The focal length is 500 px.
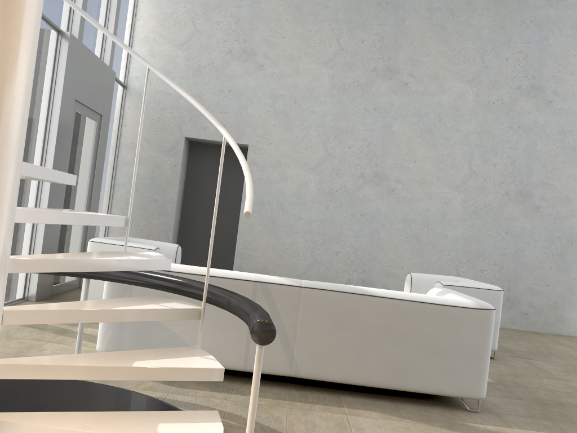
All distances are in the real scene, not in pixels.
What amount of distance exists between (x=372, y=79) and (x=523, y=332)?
13.2ft

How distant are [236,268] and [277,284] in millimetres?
3791

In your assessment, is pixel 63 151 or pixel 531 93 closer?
pixel 63 151

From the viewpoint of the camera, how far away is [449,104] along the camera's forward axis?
7017mm

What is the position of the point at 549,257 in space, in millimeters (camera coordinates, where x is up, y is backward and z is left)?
(-580, -6998, -3658)

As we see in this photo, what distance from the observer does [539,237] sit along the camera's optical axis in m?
7.00

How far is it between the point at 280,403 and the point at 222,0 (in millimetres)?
5848

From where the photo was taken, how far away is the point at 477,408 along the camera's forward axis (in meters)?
3.35

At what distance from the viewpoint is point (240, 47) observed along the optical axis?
701 cm

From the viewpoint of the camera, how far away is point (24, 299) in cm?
493

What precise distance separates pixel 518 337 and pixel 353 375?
13.0ft

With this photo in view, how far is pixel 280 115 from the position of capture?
23.0 feet

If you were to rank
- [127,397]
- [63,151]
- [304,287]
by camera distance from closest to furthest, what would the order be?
[127,397]
[304,287]
[63,151]

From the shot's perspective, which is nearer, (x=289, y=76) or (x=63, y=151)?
(x=63, y=151)

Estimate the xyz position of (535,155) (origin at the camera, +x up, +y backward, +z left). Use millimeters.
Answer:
(858, -7017, -3462)

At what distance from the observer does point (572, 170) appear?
7.02 m

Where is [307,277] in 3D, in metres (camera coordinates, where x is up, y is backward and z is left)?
(-0.85, -6.97, -0.26)

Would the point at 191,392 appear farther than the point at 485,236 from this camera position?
No

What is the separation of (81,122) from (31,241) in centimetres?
146

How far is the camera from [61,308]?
2120mm

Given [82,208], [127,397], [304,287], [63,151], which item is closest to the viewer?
[127,397]

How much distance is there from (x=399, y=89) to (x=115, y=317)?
18.9 feet

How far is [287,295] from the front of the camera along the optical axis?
3241 mm
